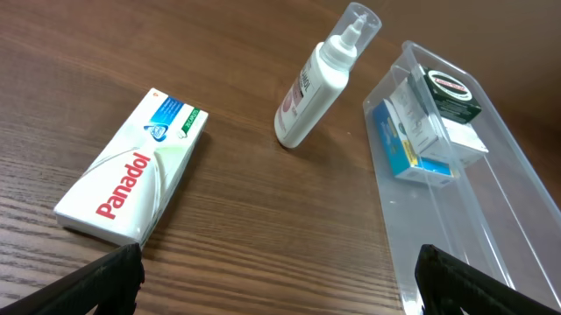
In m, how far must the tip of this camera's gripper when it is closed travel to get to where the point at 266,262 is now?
0.136

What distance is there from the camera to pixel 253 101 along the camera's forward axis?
31.8 cm

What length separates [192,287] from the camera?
0.624 feet

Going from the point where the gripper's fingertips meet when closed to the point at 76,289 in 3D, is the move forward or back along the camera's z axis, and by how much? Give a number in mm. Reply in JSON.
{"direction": "back", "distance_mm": 29}

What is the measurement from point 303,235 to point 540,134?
31.16 inches

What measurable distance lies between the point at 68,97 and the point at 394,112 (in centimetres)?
32.2

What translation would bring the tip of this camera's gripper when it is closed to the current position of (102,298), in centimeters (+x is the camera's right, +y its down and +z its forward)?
(-4.7, 0.4, -2.0)

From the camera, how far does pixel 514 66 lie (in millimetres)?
643

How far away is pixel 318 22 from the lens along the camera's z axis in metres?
0.511

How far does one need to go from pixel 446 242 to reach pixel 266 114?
0.210 metres

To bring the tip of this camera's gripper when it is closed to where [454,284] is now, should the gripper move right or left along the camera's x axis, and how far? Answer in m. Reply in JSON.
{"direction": "right", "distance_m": 0.047}

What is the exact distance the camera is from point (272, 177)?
271mm

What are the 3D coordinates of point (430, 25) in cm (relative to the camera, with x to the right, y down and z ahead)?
(30.8, -27.3, 58.1)

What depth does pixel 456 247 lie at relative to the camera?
0.219 meters

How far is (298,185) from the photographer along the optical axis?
28.0cm

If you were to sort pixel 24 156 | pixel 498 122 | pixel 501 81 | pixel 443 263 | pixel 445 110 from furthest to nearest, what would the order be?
1. pixel 501 81
2. pixel 498 122
3. pixel 445 110
4. pixel 24 156
5. pixel 443 263

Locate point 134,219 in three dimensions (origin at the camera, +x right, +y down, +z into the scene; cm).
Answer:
(-9.2, 3.8, 17.6)

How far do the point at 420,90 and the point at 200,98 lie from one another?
22.7 centimetres

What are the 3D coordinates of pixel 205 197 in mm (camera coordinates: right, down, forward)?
(-62, 32, 231)

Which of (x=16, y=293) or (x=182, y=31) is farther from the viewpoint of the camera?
(x=182, y=31)

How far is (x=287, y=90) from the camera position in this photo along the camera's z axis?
35.7cm

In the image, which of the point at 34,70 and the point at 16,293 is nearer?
the point at 16,293

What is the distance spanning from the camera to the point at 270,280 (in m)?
0.216

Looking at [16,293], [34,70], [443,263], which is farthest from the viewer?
[34,70]

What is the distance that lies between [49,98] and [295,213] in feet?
0.723

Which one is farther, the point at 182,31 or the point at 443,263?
the point at 182,31

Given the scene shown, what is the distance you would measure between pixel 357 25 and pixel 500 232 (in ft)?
0.861
